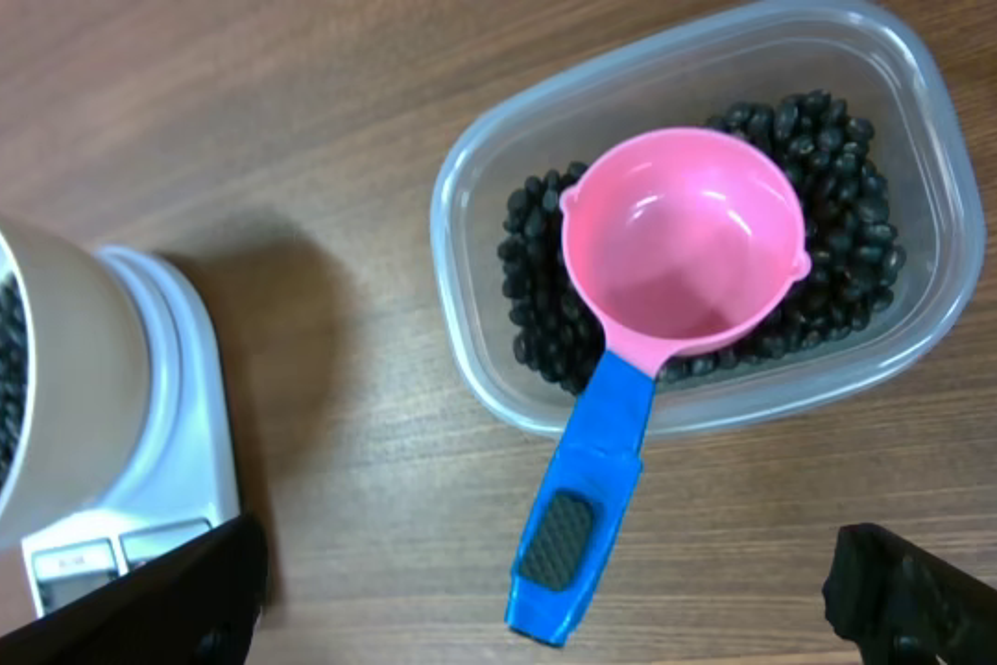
**Question:** With x increasing rightward, is the step dx from the image centre to the bowl seen at [770, 48] positive?
**Answer:** Yes.

**Question:** If you were aiming the camera, would you swing it left or right to put the bowl seen at [770, 48] dead centre?
**Answer:** Right.

